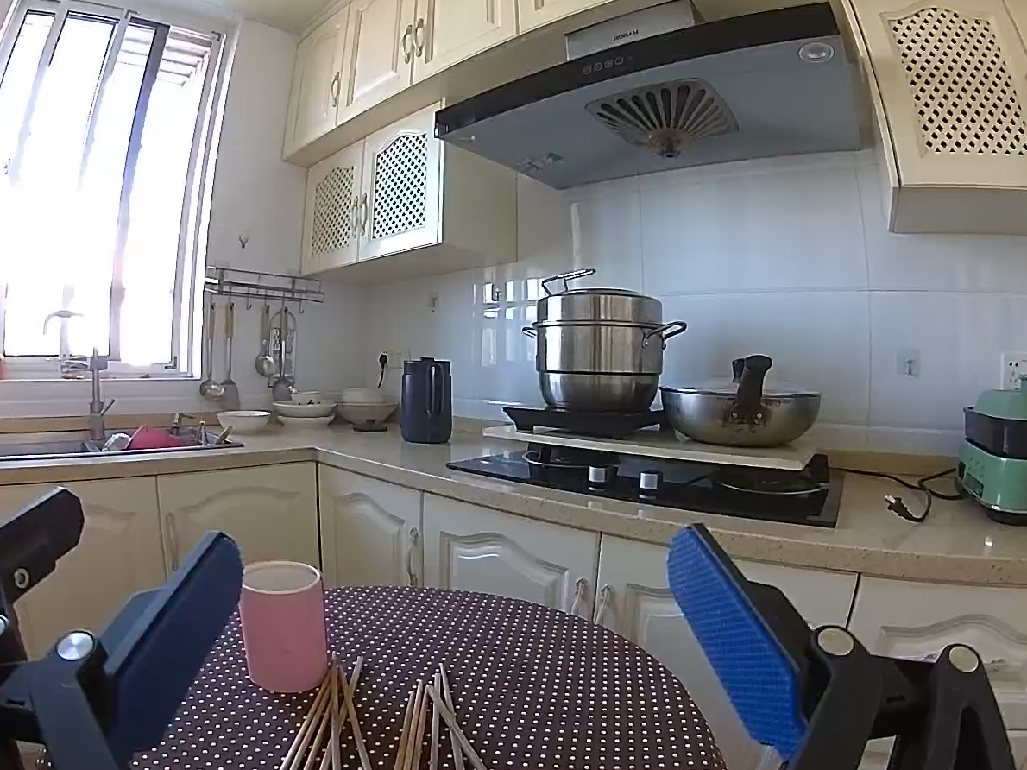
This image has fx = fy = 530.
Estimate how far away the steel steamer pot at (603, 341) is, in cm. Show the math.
True size ~ 28.1 cm
Edge pixels: (535, 322), (660, 377)
Size in the image = sqrt((660 - 535)**2 + (377 - 322)**2) = 137 px
Distance = focal length * true size / size in the image = 530 * 28.1 / 137 = 108.7 cm
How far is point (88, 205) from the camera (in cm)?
137.8
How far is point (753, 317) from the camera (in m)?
1.085
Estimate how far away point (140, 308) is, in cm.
154.6
